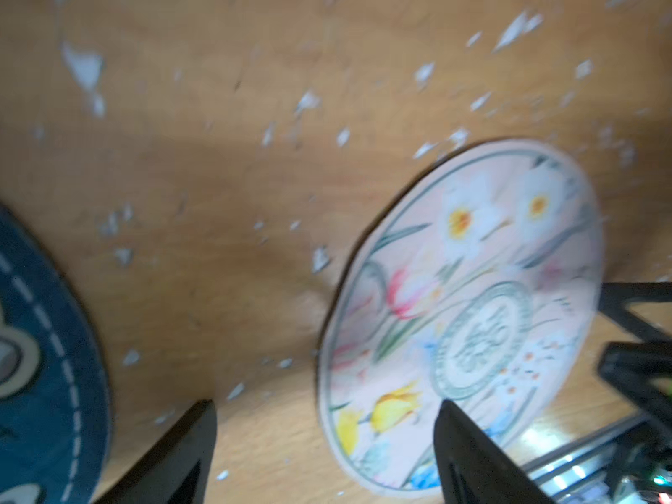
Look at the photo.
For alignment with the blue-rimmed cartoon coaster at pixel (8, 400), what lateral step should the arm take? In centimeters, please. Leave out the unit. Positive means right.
-8
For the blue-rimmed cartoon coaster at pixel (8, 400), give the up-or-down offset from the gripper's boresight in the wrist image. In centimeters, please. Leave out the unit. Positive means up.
2
